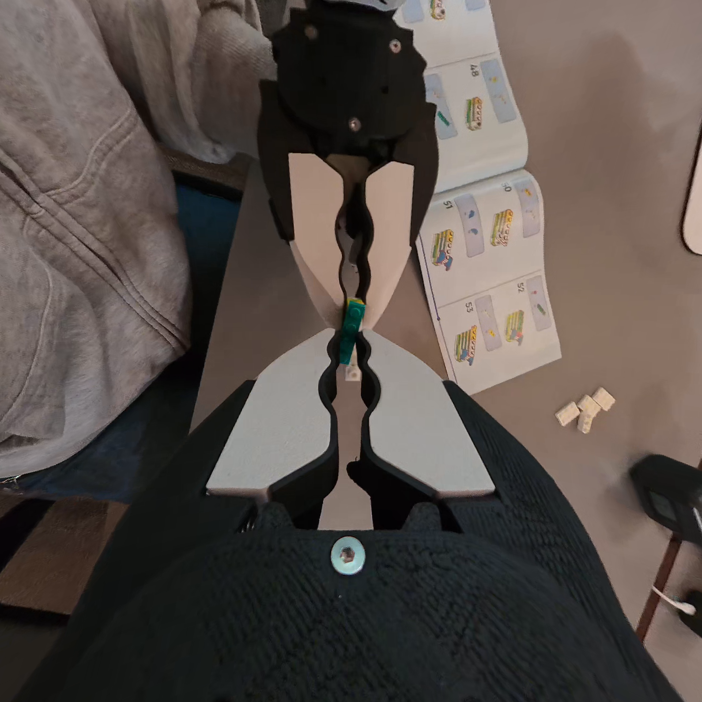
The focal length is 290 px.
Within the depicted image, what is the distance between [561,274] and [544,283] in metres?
0.022

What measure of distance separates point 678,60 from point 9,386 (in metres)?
0.600

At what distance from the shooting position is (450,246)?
0.267 m

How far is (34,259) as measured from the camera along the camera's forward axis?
0.501 feet

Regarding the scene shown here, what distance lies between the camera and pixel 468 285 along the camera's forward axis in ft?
0.926

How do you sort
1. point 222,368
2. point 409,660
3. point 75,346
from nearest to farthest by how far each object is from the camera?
point 409,660
point 75,346
point 222,368

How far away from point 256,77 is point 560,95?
0.283 meters

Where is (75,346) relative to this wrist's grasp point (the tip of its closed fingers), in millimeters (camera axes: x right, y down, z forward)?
(-187, 5, 56)

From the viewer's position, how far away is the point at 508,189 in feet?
0.869

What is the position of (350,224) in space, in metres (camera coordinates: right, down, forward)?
(0.000, -0.077, 0.180)

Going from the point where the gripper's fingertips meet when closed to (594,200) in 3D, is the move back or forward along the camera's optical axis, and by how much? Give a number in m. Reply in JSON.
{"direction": "forward", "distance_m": 0.152}

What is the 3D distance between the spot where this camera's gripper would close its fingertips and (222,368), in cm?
15.9

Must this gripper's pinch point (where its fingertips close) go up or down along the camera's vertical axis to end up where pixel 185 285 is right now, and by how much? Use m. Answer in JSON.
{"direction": "up", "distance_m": 0.060}

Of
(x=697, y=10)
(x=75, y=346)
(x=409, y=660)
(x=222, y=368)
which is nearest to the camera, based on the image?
(x=409, y=660)

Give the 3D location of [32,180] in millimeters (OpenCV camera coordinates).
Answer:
(-164, -88, 152)

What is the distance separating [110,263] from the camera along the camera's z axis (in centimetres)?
20.9

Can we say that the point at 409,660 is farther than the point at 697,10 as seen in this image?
No

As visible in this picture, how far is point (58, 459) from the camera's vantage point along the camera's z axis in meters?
0.292

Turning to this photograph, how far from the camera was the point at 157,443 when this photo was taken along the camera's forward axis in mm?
367

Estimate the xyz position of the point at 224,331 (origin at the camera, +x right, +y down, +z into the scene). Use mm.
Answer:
(-109, -17, 252)

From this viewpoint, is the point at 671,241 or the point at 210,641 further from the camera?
the point at 671,241

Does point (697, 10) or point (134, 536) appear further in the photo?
point (697, 10)

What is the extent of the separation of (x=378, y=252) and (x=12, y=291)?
7.02 inches

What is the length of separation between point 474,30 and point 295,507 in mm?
384

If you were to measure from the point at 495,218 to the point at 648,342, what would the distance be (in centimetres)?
23.9

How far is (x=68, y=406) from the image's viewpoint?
22.2 cm

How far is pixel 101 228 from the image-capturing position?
192mm
